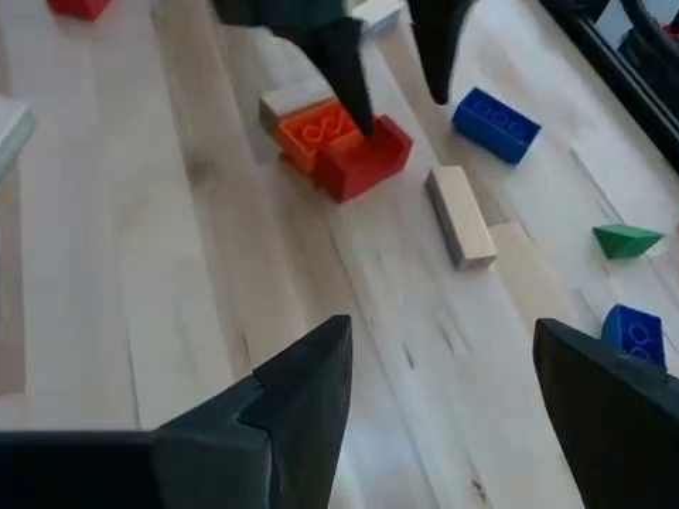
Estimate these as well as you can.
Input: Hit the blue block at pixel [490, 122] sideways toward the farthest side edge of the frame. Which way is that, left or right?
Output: Left
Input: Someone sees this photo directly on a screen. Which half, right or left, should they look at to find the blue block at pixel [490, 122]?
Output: Right
